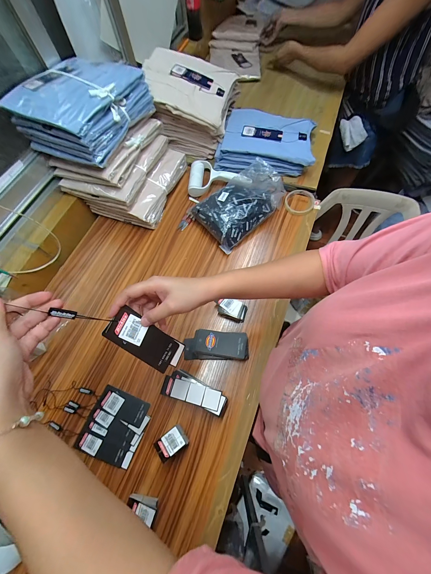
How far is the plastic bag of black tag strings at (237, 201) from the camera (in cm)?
65.3
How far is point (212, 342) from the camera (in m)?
0.50
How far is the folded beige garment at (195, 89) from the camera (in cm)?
66.6
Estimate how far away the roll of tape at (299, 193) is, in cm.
67.3
